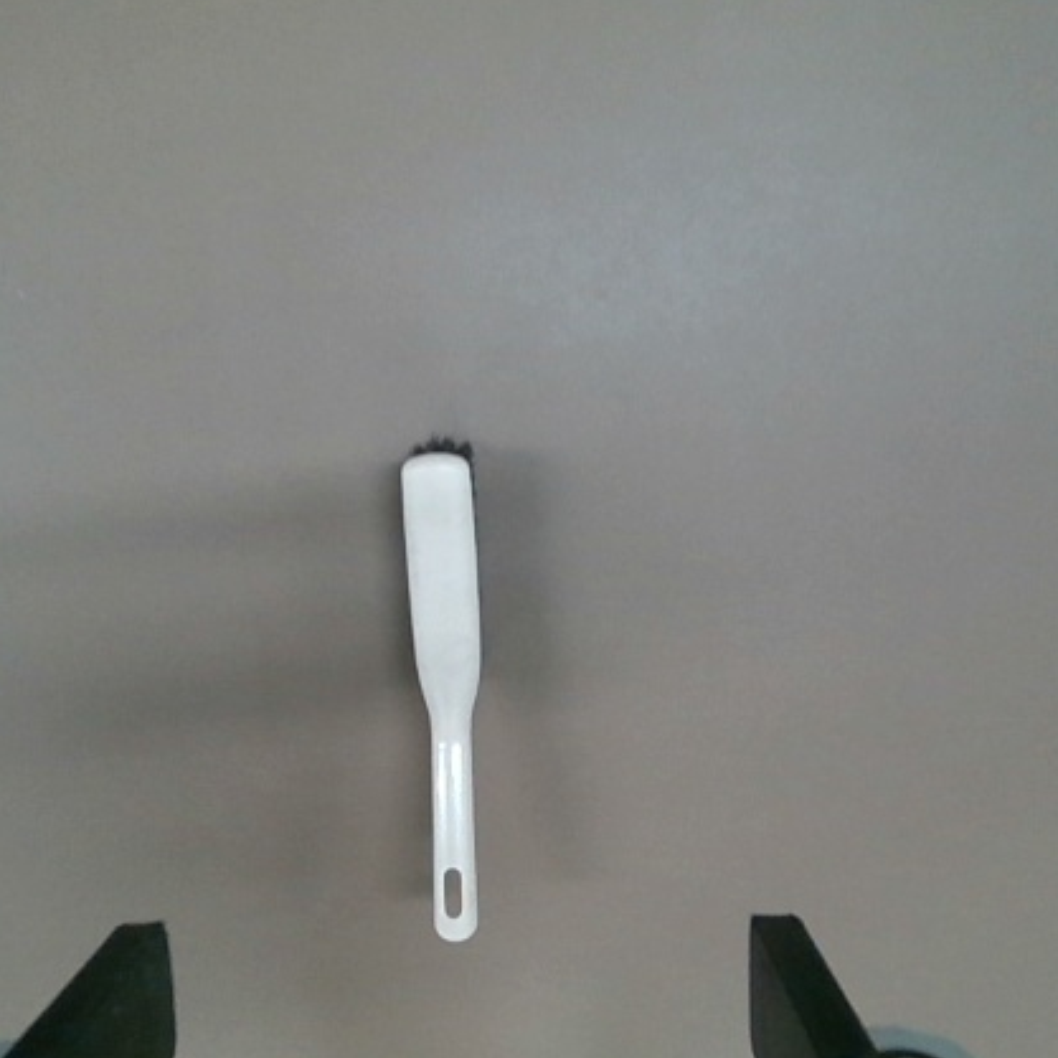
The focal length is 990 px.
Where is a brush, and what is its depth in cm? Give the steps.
Pixel: (440, 625)
Opposite edges: (434, 450), (466, 936)
Span in the image = sqrt((466 - 434)**2 + (936 - 450)**2) = 487 px
True span ~ 28.3 cm
Distance from the camera = focal length * true span / span in the image = 990 * 28.3 / 487 = 57.5 cm
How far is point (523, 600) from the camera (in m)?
0.603
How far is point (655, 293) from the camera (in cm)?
56.4
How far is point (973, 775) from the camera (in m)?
0.630
